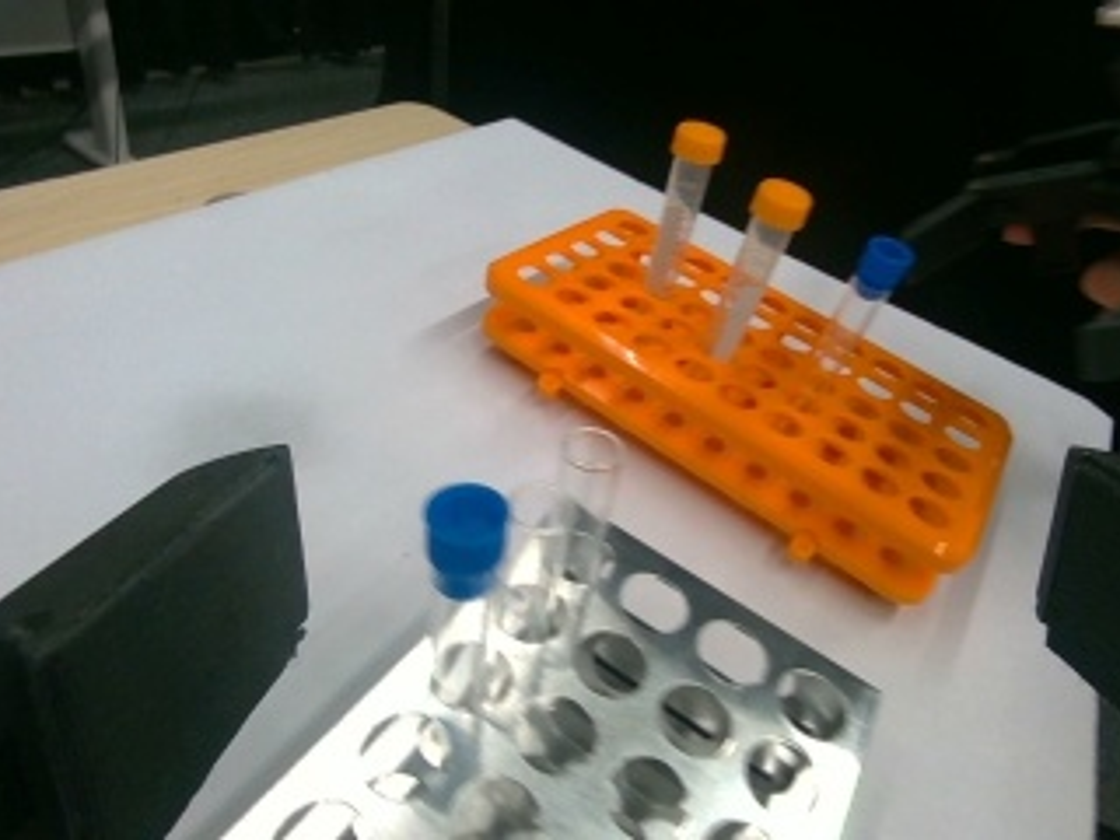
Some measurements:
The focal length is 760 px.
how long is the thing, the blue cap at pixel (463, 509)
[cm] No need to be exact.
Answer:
2 cm
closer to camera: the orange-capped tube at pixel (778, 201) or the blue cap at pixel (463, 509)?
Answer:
the blue cap
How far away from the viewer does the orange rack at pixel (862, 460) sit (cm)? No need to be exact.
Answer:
32 cm
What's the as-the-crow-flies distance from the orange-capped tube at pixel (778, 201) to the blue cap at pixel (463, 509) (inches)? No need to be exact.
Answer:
8 in
